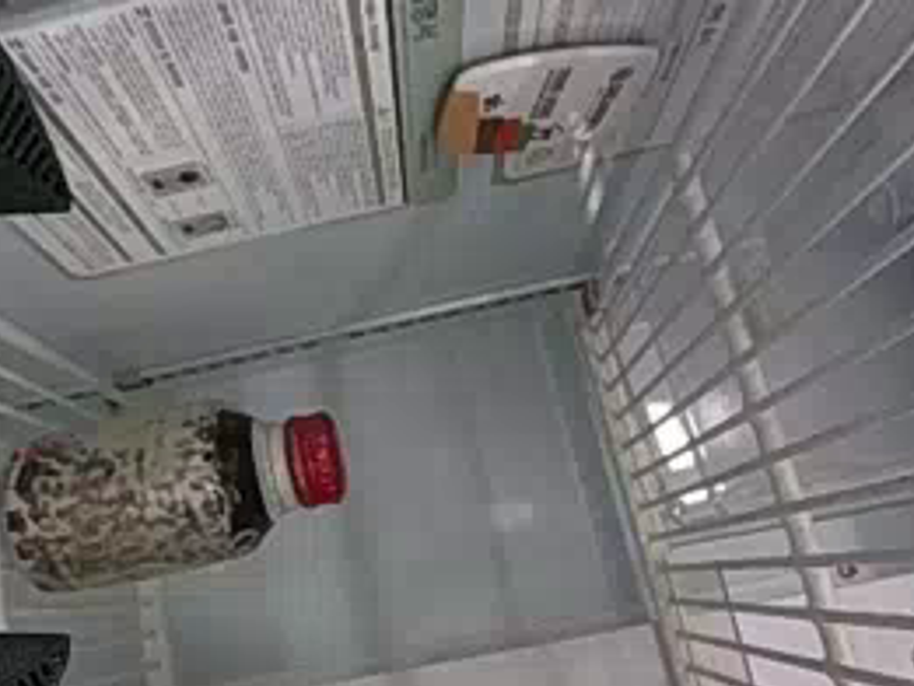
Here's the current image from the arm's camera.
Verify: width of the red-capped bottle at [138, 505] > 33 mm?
Yes.

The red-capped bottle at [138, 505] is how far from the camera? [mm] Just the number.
280

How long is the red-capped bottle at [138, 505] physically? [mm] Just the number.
129

